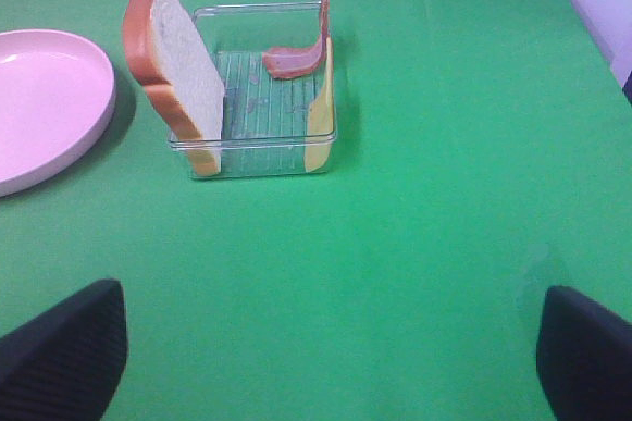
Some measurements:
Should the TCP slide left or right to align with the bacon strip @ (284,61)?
Should be left.
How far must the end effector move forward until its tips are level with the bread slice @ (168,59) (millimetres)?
Looks like 298mm.
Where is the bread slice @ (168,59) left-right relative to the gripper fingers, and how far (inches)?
Approximately 5in to the left.
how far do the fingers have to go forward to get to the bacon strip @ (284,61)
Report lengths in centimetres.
I'd say 45cm.
